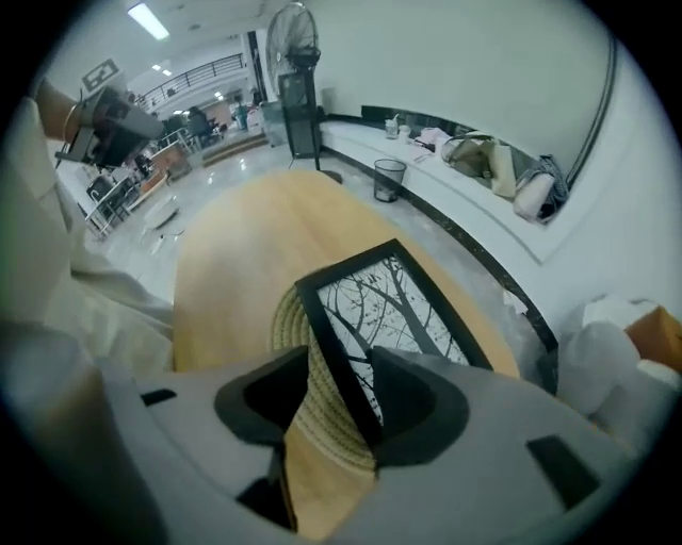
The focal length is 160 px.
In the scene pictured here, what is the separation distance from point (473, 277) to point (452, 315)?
0.890m

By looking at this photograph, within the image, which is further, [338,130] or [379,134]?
[338,130]

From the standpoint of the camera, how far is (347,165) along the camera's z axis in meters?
1.583

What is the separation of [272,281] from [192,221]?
43.6 centimetres

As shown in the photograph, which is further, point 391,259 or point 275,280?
point 275,280

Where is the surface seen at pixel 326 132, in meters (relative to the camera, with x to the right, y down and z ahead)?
(-0.154, -1.656, 1.594)

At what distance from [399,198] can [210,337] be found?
134.6 cm

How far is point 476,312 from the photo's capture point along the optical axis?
0.216m

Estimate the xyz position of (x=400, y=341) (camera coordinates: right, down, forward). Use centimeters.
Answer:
(4.9, 5.9, 12.0)

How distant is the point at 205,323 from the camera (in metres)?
0.232

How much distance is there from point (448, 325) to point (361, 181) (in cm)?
149.7

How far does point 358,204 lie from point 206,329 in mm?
424

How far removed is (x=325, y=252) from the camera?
30.6cm

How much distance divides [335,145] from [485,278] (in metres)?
1.959

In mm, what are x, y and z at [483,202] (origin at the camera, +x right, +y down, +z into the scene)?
(748, -347, 635)

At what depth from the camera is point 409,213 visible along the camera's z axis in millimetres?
1055

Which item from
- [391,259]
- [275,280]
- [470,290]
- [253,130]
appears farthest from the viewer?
[253,130]

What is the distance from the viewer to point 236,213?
41.0 cm

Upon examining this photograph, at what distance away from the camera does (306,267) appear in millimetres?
288

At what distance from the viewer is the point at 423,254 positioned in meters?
0.292

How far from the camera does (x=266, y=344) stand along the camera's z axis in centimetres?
21.5

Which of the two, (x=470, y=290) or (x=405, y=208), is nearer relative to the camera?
(x=470, y=290)

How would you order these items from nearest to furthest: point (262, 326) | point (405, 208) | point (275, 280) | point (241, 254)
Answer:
point (262, 326)
point (275, 280)
point (241, 254)
point (405, 208)
